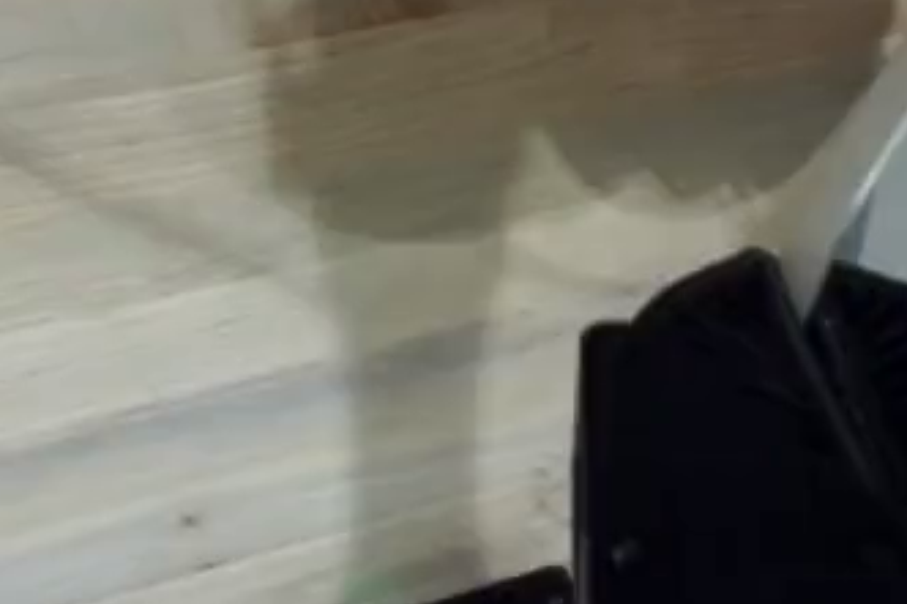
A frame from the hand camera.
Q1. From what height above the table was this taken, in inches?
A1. ~15.2 inches

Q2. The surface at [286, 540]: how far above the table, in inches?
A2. ~0.0 inches

